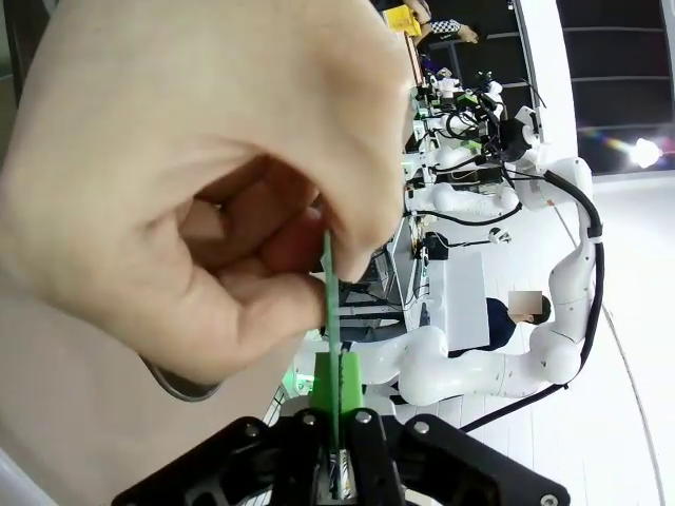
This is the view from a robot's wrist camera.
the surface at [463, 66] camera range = 448 cm.
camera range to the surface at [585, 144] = 435 cm.
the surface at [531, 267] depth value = 365 cm.
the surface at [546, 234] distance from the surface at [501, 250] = 61 cm.
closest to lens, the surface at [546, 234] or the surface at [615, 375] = The surface at [615, 375].
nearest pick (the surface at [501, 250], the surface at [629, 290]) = The surface at [629, 290].
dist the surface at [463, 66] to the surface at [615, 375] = 414 cm.
